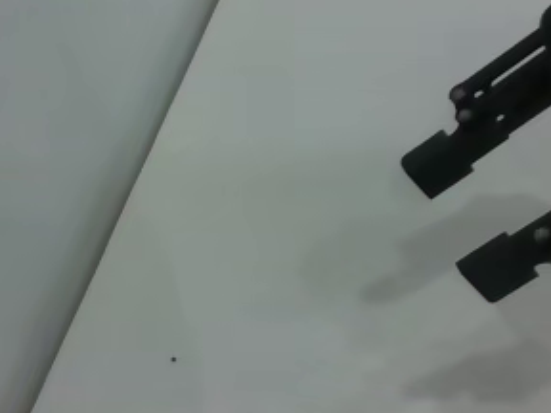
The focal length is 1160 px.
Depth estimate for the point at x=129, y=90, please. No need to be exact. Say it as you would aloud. fifty-eight centimetres
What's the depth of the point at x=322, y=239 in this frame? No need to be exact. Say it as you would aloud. fifty-one centimetres
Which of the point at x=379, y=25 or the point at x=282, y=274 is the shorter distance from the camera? the point at x=282, y=274
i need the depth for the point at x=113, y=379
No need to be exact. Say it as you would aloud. forty-nine centimetres
